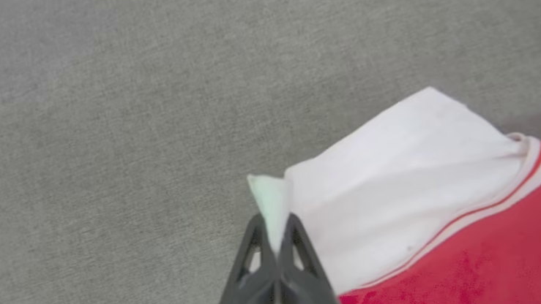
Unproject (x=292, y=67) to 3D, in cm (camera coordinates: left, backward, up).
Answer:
(-1.4, -23.1, 5.4)

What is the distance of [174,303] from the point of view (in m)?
0.215

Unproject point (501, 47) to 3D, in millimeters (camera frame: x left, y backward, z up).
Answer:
(-146, -225, 66)

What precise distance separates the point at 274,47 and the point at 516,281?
18.8cm

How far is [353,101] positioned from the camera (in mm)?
224

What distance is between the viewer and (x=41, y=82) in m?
0.243

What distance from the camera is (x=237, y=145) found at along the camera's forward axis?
22.4cm

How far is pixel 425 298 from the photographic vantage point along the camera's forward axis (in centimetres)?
17.0

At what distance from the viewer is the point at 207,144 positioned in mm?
226

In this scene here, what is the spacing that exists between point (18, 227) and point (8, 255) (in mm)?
19

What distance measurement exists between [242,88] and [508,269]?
6.94 inches

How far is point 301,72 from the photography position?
0.230m

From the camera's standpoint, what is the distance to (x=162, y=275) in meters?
0.217

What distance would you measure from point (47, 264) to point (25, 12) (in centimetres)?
17.2

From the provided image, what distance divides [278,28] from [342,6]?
0.044 m

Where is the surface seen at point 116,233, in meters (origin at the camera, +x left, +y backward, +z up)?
(0.094, -0.222, -0.050)

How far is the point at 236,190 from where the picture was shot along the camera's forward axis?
0.220m
